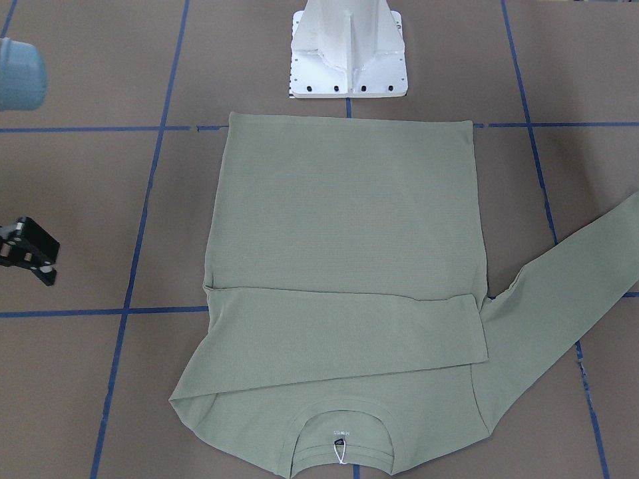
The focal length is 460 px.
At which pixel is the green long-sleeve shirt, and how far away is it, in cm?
(355, 330), 80.8 cm
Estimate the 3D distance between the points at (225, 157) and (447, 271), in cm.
50.6
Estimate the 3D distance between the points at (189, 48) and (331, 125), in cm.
40.1
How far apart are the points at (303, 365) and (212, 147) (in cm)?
50.1
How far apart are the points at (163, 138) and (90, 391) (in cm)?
51.0
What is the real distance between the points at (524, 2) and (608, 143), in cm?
45.6
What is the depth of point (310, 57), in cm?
105.9
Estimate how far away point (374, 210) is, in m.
0.912
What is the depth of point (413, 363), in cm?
78.8
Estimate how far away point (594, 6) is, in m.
1.192
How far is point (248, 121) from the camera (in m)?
0.982
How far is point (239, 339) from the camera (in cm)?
79.3
